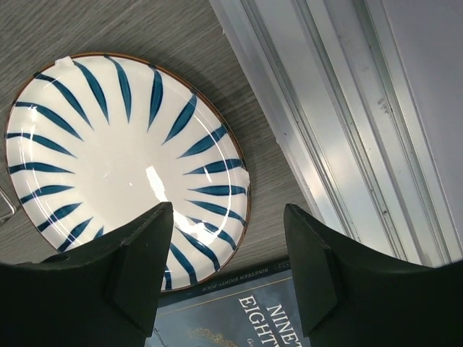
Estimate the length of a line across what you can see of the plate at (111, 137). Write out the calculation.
Actual span ≈ 19.7 cm
Edges: (9, 122), (249, 210)
Span in the image = √((249 - 9)² + (210 - 122)²) = 256 px
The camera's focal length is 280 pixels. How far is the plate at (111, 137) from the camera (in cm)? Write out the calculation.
Depth = focal length × actual span / span in the image = 280 × 19.7 / 256 = 21.5 cm
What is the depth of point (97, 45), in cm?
20.1
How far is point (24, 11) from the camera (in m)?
0.201
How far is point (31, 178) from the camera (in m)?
0.242
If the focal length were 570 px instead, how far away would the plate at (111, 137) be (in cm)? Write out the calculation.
Depth = focal length × actual span / span in the image = 570 × 19.7 / 256 = 43.9 cm
